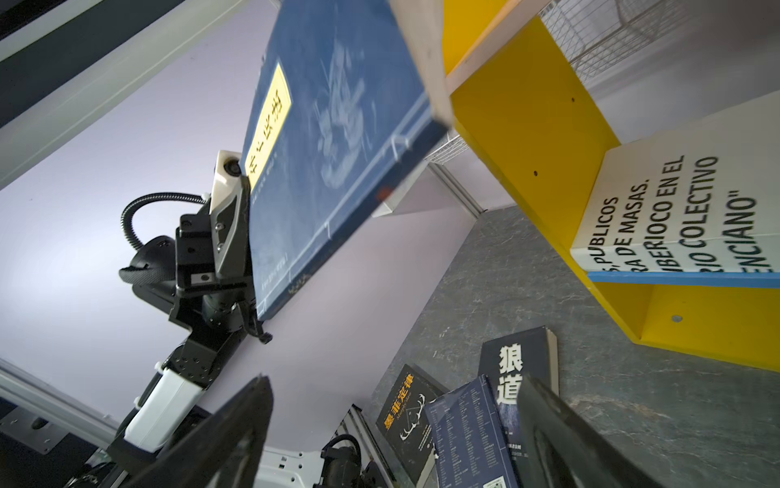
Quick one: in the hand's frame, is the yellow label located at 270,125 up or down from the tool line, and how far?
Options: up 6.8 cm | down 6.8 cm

up 6.8 cm

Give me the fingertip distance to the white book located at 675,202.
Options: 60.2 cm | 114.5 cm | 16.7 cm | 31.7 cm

31.7 cm

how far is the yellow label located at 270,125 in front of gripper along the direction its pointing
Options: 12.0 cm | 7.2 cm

12.0 cm

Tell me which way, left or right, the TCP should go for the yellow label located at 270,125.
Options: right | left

left

